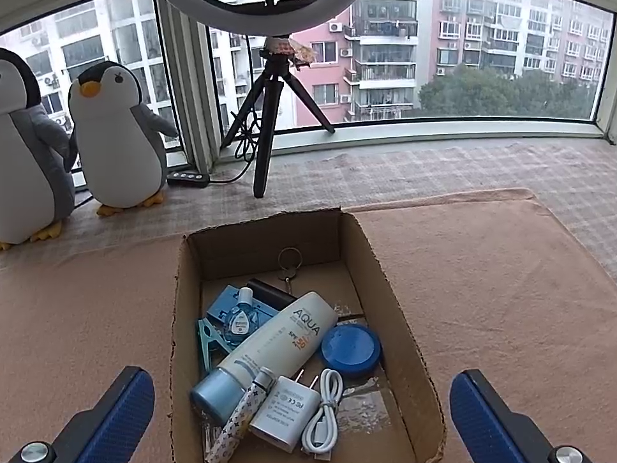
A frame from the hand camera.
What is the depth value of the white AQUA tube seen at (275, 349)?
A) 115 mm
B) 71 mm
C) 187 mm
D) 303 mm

D

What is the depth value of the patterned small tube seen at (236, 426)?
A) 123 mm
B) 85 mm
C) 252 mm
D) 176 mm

C

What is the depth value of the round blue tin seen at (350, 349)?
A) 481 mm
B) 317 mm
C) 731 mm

B

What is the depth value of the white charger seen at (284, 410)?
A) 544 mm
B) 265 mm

B

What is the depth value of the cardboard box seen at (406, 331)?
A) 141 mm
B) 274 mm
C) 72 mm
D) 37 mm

B

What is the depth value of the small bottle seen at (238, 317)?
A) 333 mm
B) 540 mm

A

